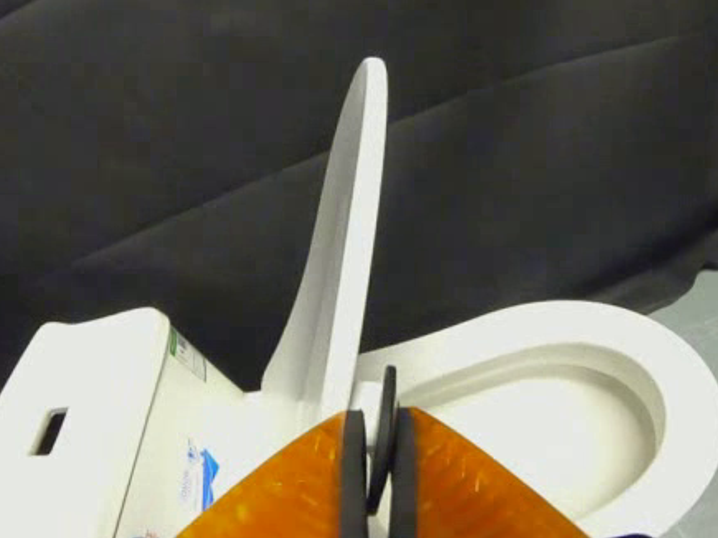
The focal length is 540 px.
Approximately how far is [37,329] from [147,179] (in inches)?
14.60

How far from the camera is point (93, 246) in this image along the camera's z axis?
719 mm

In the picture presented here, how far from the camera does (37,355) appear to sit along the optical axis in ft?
1.693

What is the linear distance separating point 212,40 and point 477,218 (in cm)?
49.3

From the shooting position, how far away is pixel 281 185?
28.71 inches

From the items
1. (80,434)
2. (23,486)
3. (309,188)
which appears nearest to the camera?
(23,486)

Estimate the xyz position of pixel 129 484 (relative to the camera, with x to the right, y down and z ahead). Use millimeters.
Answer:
(-177, 198, 366)

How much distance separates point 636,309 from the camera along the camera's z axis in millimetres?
1018

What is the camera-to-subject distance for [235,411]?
1.897ft

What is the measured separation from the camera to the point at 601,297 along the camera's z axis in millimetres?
1001

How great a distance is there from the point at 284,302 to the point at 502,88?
0.495 metres

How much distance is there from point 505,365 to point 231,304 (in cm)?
43.7

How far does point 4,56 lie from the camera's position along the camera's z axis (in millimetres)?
540

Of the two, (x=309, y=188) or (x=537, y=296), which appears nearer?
(x=309, y=188)

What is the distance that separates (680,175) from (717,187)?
0.134 meters

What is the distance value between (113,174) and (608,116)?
75.0 centimetres

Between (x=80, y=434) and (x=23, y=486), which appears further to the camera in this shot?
(x=80, y=434)

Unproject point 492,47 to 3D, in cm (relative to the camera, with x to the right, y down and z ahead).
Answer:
(18.4, -34.5, 66.6)

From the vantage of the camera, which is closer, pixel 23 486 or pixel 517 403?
pixel 23 486

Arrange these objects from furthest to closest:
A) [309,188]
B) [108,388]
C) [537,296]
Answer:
[537,296] → [309,188] → [108,388]

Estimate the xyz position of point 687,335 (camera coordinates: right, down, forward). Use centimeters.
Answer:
(64.2, 17.2, 92.5)

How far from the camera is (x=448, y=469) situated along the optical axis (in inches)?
4.48

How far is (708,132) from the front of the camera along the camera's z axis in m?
0.833
